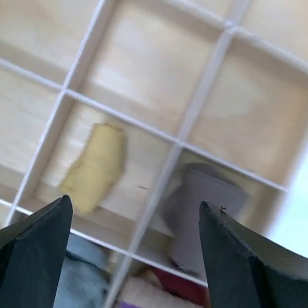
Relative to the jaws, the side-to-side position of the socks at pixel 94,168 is 46 mm left.
